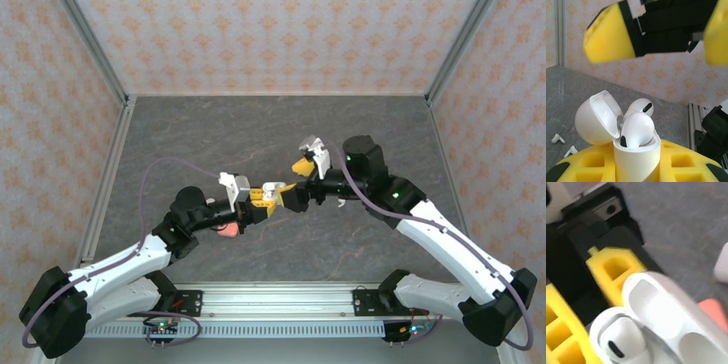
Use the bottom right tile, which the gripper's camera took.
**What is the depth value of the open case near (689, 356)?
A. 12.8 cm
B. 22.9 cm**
A

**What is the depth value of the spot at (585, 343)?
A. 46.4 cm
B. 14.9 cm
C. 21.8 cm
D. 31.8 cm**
B

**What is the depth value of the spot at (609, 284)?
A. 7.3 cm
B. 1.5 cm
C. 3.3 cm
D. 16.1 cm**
D

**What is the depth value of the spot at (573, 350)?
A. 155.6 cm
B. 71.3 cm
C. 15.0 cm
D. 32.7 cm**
C

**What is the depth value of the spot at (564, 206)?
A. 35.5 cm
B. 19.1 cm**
B

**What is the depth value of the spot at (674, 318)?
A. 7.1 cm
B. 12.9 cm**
B

